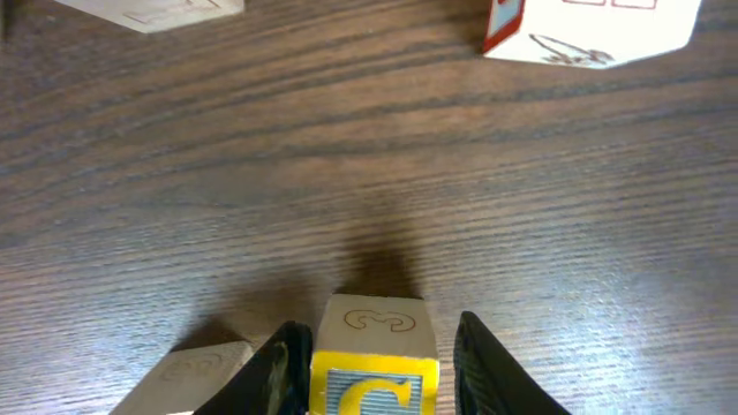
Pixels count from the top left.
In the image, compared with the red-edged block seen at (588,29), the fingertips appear lower.
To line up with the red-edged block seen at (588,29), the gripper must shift right.
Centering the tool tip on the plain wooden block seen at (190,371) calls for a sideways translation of 2 inches to the left.
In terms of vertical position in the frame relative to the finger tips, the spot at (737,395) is further down.
